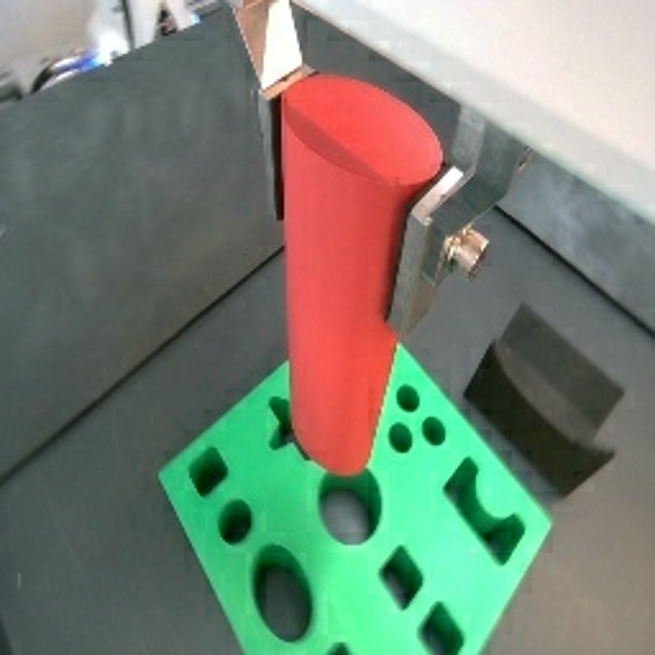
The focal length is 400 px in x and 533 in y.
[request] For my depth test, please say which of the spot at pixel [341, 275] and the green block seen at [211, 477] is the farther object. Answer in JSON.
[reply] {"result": "green block seen at [211, 477]"}
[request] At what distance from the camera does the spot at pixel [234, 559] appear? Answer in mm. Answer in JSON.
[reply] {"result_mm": 296}
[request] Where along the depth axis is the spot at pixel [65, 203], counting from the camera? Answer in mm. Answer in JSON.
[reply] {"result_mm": 374}
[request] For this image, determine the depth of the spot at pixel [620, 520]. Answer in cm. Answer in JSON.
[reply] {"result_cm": 37.7}
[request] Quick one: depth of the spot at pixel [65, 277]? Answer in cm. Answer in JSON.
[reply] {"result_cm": 37.4}
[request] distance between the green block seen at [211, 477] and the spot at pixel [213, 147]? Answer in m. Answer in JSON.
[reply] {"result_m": 0.269}
